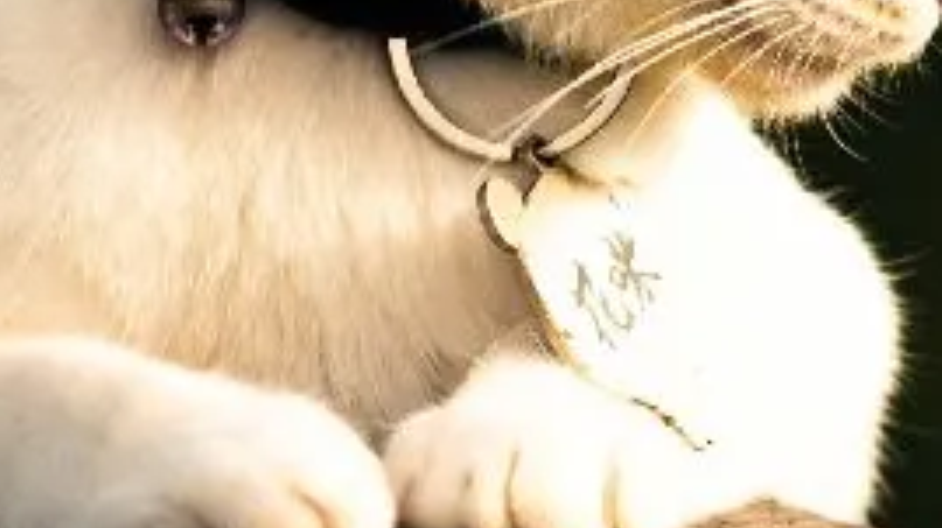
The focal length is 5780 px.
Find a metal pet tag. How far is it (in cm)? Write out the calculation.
Pixel: (604, 288)
Edges: (516, 166), (712, 438)
Size in pixels = sqrt((712 - 516)**2 + (438 - 166)**2) = 335 px
True size ~ 4.0 cm
Distance from the camera = focal length * true size / size in pixels = 5780 * 4.0 / 335 = 69.0 cm
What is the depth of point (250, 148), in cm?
67.6
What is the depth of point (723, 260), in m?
0.705
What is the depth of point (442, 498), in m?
0.647
